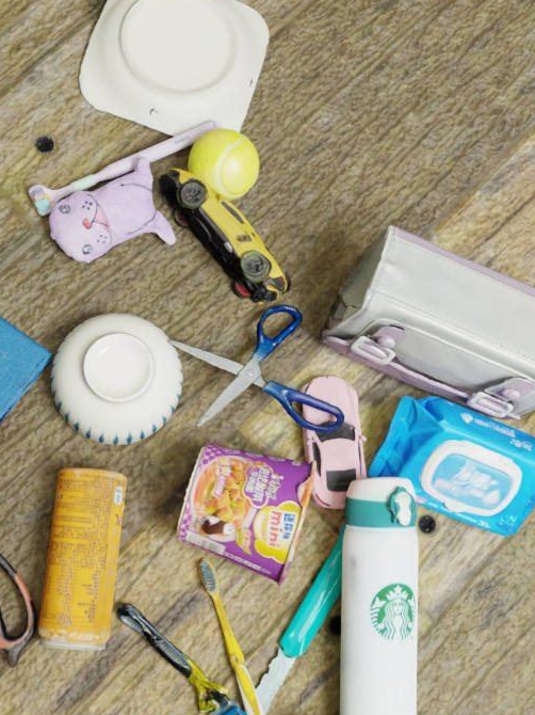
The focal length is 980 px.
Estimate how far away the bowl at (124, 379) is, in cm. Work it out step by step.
Edges: (50, 379), (182, 379)
True span ≈ 11.4 cm
Apparent span = 182 − 50 = 132 px
Depth = focal length × true span / apparent span = 980 × 11.4 / 132 = 84.6 cm
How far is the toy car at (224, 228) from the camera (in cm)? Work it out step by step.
Edges: (173, 169), (276, 300)
True span ≈ 15.1 cm
Apparent span = √((276 − 173)² + (300 − 169)²) = 167 px
Depth = focal length × true span / apparent span = 980 × 15.1 / 167 = 88.6 cm
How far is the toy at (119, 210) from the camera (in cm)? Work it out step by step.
Edges: (50, 235), (153, 198)
True span ≈ 9.9 cm
Apparent span = √((153 − 50)² + (235 − 198)²) = 109 px
Depth = focal length × true span / apparent span = 980 × 9.9 / 109 = 89.0 cm
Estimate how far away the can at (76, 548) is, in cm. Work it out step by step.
Edges: (92, 468), (71, 649)
True span ≈ 15.2 cm
Apparent span = √((92 − 71)² + (649 − 468)²) = 182 px
Depth = focal length × true span / apparent span = 980 × 15.2 / 182 = 81.8 cm
